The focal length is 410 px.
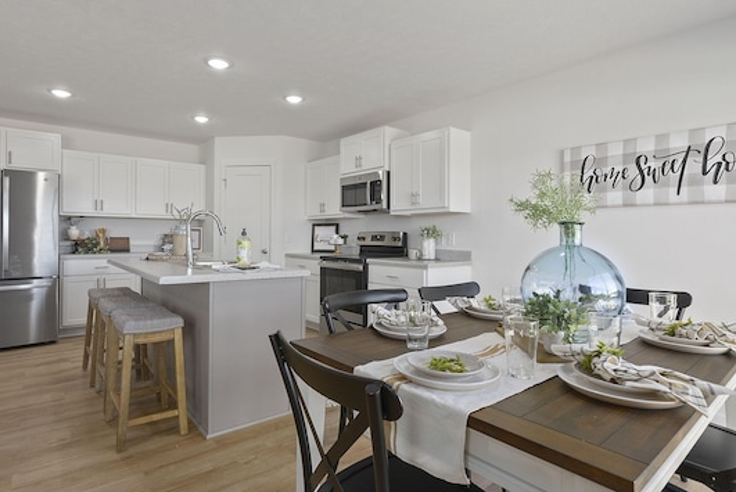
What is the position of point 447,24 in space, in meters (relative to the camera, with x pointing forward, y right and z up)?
(2.49, 0.47, 1.34)

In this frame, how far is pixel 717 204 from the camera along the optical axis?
2.56m

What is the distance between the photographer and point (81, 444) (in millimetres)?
2225

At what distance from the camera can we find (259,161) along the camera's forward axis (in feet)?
17.4

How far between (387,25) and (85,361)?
3.48m

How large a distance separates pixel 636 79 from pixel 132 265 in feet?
12.1

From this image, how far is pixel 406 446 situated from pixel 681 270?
8.50 feet

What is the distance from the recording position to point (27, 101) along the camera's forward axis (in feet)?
12.5

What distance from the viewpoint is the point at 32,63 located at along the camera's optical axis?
296 centimetres

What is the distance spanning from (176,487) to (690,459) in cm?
201

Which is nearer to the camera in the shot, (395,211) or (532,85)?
(532,85)

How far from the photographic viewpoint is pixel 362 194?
450cm

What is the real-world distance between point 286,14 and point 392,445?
7.65ft

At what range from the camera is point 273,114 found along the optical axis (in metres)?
4.35

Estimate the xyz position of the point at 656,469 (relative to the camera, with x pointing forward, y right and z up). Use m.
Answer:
(0.71, 0.47, -0.37)

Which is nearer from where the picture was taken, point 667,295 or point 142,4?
point 667,295

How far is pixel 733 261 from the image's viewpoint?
8.27 feet

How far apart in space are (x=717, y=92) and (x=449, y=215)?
2.10 meters

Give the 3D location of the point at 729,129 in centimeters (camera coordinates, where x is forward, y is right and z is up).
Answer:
(249, 211, 68)

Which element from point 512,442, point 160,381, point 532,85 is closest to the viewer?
point 512,442

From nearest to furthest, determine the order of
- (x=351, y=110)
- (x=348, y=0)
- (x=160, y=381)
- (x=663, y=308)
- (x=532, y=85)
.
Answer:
(x=663, y=308) < (x=348, y=0) < (x=160, y=381) < (x=532, y=85) < (x=351, y=110)

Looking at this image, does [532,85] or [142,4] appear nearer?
[142,4]

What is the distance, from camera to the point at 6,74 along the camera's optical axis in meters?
3.15
